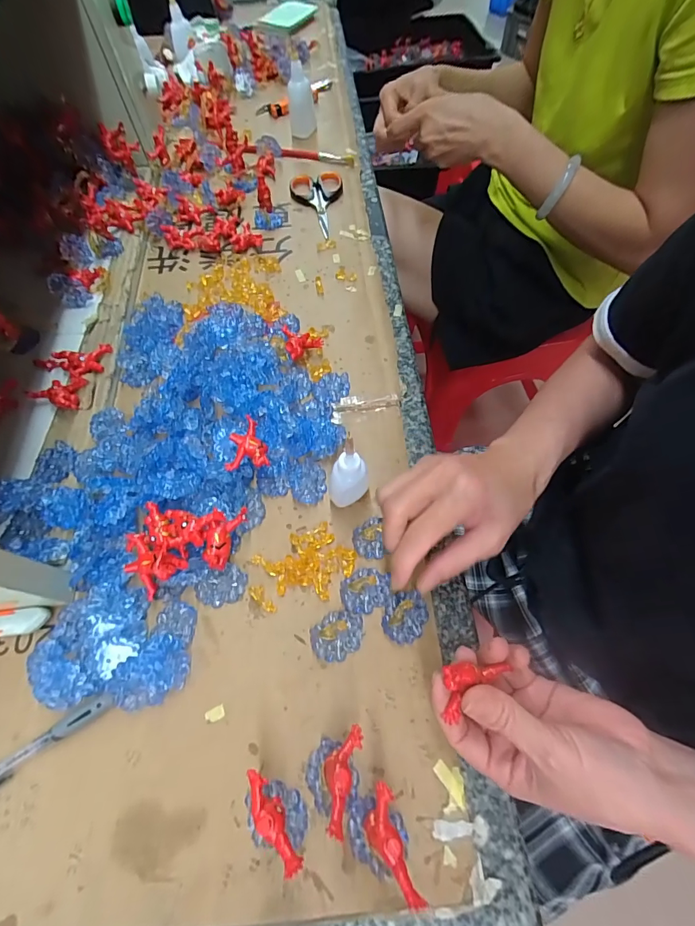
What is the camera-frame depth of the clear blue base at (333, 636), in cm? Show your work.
Edges: (337, 610), (337, 662)
Physical size across the view ≈ 3.7 cm
Apparent size = 662 − 610 = 52 px
Focal length ≈ 410 px
Distance = focal length × physical size ÷ apparent size = 410 × 3.7 ÷ 52 = 29.2 cm
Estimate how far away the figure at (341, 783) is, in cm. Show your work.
Edges: (354, 724), (330, 836)
Physical size across the view ≈ 6.7 cm
Apparent size = √((354 − 330)² + (836 − 724)²) = 115 px
Distance = focal length × physical size ÷ apparent size = 410 × 6.7 ÷ 115 = 23.9 cm
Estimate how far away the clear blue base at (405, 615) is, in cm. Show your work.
Edges: (405, 592), (405, 645)
Physical size across the view ≈ 3.9 cm
Apparent size = 645 − 592 = 53 px
Distance = focal length × physical size ÷ apparent size = 410 × 3.9 ÷ 53 = 30.2 cm
